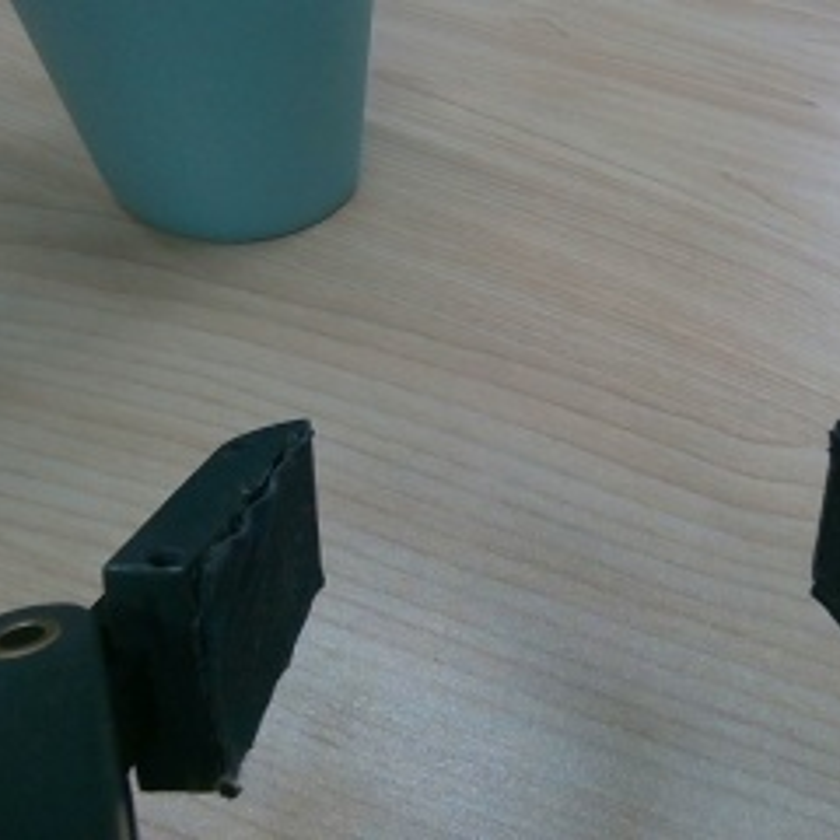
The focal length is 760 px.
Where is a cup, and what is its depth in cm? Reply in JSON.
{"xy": [208, 85], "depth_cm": 15.7}
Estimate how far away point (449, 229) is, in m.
0.206
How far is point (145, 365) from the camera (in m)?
0.169
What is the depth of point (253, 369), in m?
0.172
